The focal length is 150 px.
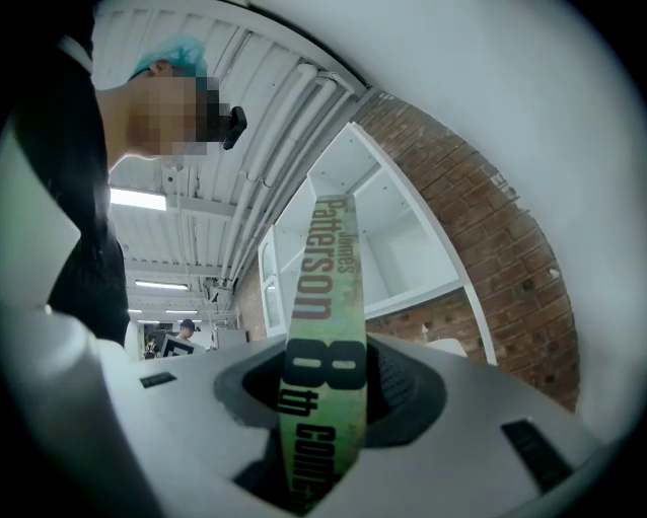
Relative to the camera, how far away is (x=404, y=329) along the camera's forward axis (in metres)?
0.561

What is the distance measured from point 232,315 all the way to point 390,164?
3817 mm

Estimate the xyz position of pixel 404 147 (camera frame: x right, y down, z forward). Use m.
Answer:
(0.399, -0.557, 0.606)

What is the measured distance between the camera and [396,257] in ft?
1.820

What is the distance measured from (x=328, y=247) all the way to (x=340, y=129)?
1.348 meters

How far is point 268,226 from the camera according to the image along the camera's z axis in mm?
1849

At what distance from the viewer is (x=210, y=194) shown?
155.9 centimetres

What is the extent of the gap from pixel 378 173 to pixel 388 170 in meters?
0.029

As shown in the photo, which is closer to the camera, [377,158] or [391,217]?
[377,158]

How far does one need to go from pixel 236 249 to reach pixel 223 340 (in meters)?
1.556

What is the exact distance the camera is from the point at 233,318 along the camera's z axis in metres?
3.041

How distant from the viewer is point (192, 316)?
151.76 inches

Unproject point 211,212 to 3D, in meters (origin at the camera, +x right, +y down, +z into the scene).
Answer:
(-1.366, -0.564, 1.588)

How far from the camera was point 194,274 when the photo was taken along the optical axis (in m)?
2.702

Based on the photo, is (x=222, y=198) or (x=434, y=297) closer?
(x=434, y=297)

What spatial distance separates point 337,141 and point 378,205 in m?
0.317

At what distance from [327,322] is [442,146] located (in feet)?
2.689

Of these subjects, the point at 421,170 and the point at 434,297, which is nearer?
the point at 434,297

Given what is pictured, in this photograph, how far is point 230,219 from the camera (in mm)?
1770

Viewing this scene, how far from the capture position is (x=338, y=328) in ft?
0.273

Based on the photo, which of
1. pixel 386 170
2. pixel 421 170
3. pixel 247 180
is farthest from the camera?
pixel 247 180

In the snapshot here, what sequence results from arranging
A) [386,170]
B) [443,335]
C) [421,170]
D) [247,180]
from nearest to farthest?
[386,170] < [443,335] < [421,170] < [247,180]

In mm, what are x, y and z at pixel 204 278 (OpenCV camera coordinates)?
(-3028, 493, 3328)
